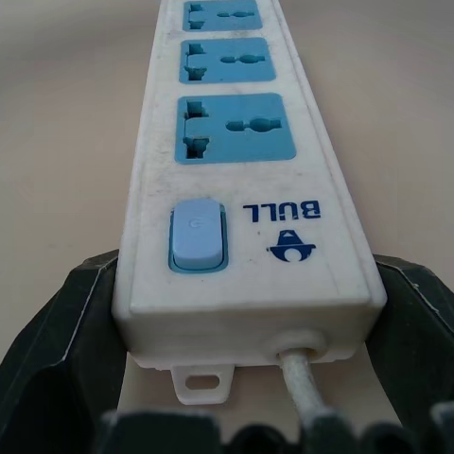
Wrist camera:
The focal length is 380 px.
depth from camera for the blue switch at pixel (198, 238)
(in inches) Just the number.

3.0

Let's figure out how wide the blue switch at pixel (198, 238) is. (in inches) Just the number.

0.4

